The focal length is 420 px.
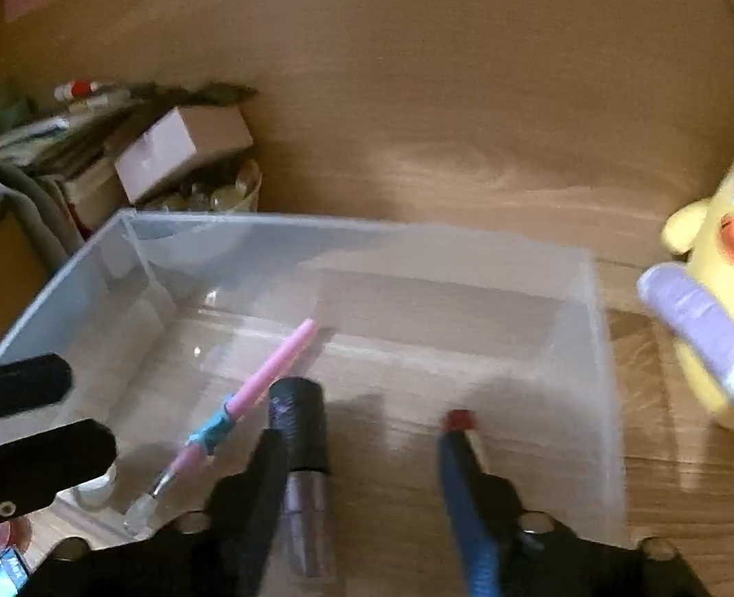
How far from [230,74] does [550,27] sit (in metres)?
0.215

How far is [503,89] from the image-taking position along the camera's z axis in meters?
0.229

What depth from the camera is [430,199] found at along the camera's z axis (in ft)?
0.967

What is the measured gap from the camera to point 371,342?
23.8cm

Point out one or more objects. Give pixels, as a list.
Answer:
- clear plastic bin (603, 362)

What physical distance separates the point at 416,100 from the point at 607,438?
223 mm

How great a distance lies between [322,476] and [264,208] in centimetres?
24.1

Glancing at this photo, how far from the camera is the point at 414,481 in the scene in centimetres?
17.7

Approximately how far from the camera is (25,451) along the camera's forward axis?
0.079 metres

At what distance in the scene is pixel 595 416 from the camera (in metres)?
0.123

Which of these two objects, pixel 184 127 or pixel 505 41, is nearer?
pixel 505 41

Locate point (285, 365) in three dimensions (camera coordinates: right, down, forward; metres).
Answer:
(-0.044, 0.036, 0.226)

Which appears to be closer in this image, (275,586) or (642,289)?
(275,586)

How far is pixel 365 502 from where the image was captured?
0.171m

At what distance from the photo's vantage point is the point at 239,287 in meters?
0.241

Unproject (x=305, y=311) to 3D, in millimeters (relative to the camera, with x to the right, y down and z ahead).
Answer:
(-35, 7, 240)

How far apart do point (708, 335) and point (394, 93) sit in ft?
0.731

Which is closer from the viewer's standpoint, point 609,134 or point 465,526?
point 465,526
